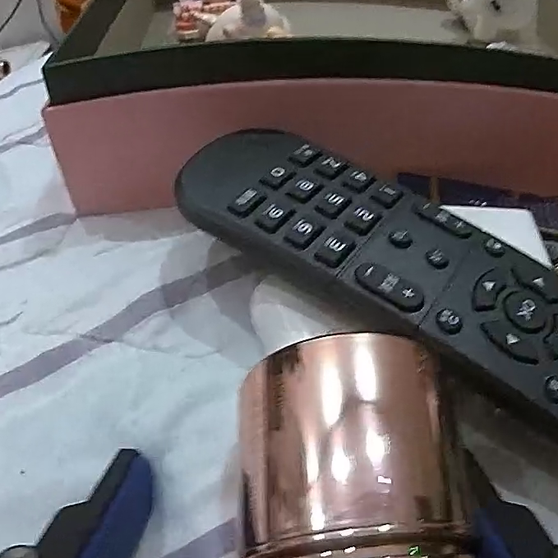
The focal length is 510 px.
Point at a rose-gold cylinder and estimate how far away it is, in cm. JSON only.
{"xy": [354, 528], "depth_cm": 7.6}
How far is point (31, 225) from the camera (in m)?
0.162
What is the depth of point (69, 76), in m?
0.129
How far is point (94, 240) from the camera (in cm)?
15.7
